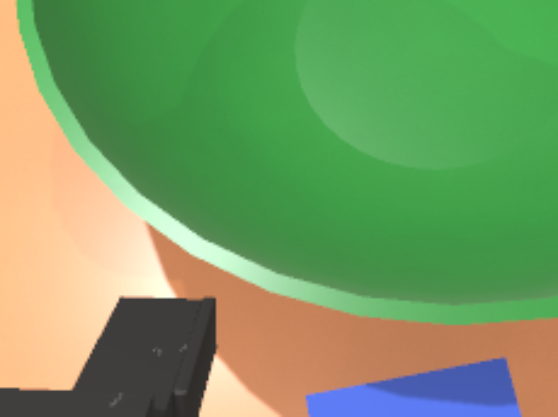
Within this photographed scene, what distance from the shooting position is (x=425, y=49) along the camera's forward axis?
20.7 centimetres

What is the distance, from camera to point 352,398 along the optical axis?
5.89 inches

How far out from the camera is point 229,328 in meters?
0.19

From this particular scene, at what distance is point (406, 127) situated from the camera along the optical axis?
20.0cm

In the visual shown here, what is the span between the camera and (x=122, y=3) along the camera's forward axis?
0.19m

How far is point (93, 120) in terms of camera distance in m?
0.16

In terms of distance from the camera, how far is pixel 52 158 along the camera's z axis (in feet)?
0.70
